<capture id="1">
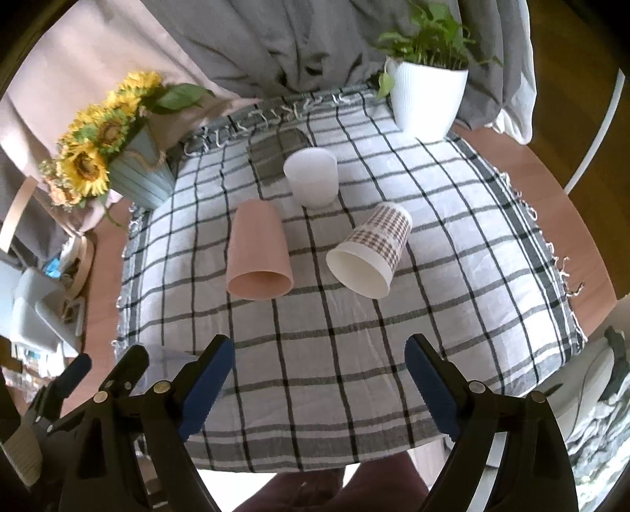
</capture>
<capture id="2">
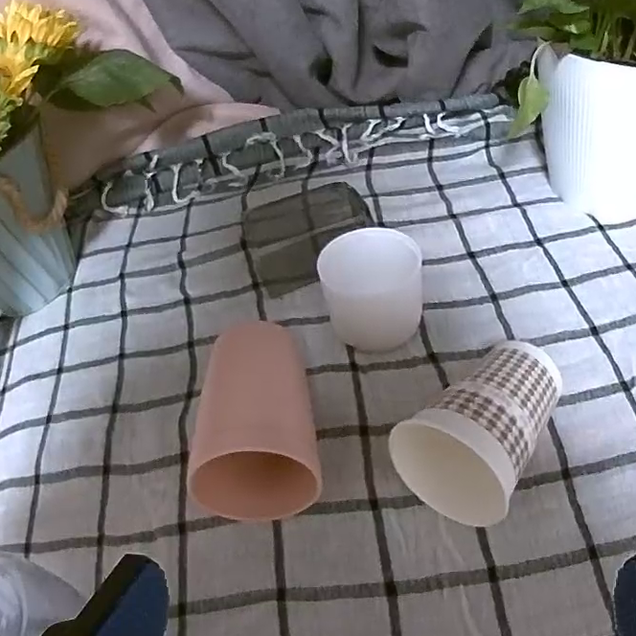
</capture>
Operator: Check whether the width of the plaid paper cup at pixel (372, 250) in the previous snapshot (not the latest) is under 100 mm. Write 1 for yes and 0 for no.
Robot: 1
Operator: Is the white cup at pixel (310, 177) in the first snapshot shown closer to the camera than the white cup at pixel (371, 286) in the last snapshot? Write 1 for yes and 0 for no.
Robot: 1
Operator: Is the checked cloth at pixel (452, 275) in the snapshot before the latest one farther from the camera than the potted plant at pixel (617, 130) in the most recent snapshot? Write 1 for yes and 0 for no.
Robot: 0
